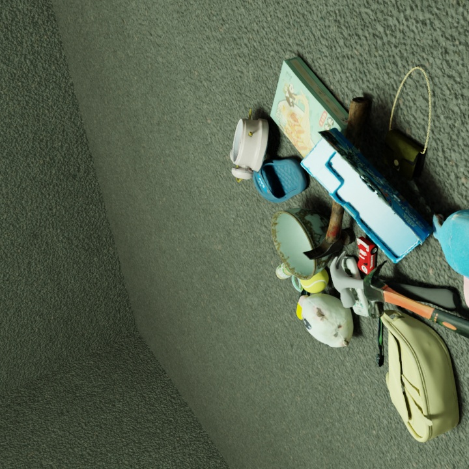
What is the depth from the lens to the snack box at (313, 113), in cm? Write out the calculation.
Opposite edges: (284, 60), (342, 131)
Actual size parallel to the image plane ≈ 17.4 cm
Apparent size = √((342 - 284)² + (131 - 60)²) = 92 px
Focal length ≈ 600 px
Depth = focal length × actual size / apparent size = 600 × 17.4 / 92 = 113.5 cm
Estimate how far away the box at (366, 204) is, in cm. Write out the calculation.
Opposite edges: (316, 143), (415, 247)
Actual size parallel to the image plane ≈ 23.8 cm
Apparent size = √((415 - 316)² + (247 - 143)²) = 144 px
Depth = focal length × actual size / apparent size = 600 × 23.8 / 144 = 99.2 cm
